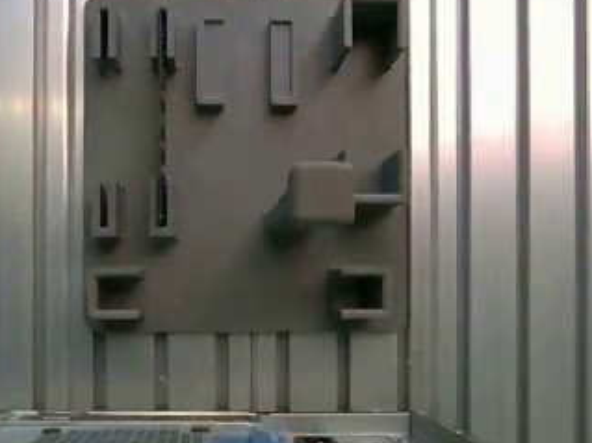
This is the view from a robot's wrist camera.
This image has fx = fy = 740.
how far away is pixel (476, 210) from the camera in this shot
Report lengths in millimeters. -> The depth is 502 mm.
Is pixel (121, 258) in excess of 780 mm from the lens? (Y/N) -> N
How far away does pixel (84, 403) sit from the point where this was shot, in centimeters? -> Its depth is about 45.3 cm.
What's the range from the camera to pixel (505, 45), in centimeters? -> Approximately 51.7 cm.
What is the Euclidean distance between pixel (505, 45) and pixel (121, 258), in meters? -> Looks like 0.290 m.
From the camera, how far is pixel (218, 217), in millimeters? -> Close to 471 mm.
